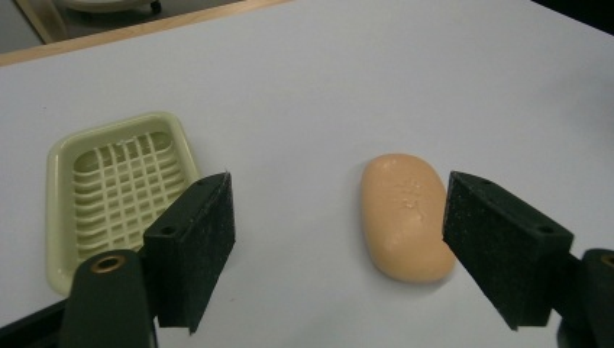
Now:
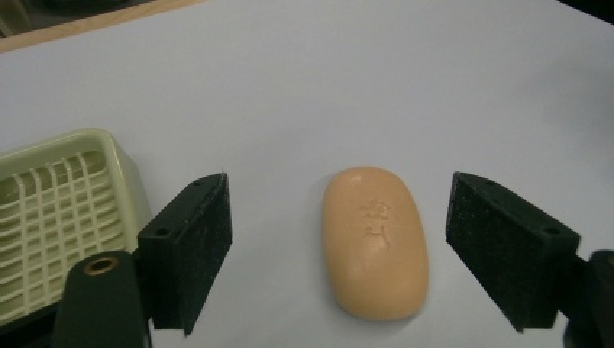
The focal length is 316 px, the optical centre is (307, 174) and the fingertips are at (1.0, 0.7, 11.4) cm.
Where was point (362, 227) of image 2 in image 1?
[399, 201]
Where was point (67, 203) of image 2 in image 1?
[139, 174]
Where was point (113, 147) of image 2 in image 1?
[179, 128]
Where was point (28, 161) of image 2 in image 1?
[106, 137]
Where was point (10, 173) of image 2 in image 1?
[92, 146]
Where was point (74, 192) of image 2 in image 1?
[144, 165]
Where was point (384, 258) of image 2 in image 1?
[419, 227]
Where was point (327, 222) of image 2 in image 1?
[367, 197]
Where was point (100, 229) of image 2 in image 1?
[168, 196]
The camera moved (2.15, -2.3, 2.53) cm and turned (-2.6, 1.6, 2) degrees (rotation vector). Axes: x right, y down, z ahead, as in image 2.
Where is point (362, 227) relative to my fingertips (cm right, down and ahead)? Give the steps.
Match in image 1: (399, 201)
Lens distortion: small
Corrected for the turn = (399, 201) rotated by (2.6, -1.6, -2) degrees = (390, 183)
Disparity in y = 183 - 227 = -44 px
Pixels from centre = 183 - 174 = 9 px
Depth = (focal length * move down - pixels from centre * move ahead) / disparity = (316 * (-2.3) - 9 * 2.53) / (-44) = (-726.8 - 22.77) / (-44) = -749.57 / (-44) = 17.0 cm
Right of the camera = (x - centre x) * depth / focal length = (362 - 307) * 17.0 / 316 = 3.0 cm
Down from the camera = (y - centre y) * depth / focal length = (227 - 174) * 17.0 / 316 = 2.9 cm
From the fingertips = (right, down, depth) - fingertips = (3.0, 2.9, 17.0) - (1.0, 0.7, 11.4) = (2.0, 2.2, 5.6) cm
Would the fingertips close on that exact spot? no
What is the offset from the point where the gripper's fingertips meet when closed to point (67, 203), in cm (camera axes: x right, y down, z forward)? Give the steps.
Match in image 1: (139, 174)
Lens distortion: small
Corrected for the turn = (139, 174) rotated by (2.6, -1.6, -2) degrees = (127, 166)
Disparity in x = 127 - 67 = 60 px
Pixels from centre = 127 - 307 = -180 px
Depth = (focal length * move right - pixels from centre * move ahead) / disparity = (316 * 2.15 - (-180) * 2.53) / 60 = (679.4 - (-455.4)) / 60 = 1134.8 / 60 = 18.9 cm
Right of the camera ≈ -14.6 cm
Down from the camera ≈ 1.8 cm
From the fingertips = (right, down, depth) - fingertips = (-14.6, 1.8, 18.9) - (1.0, 0.7, 11.4) = (-15.6, 1.1, 7.5) cm
Would the fingertips close on that exact spot? no
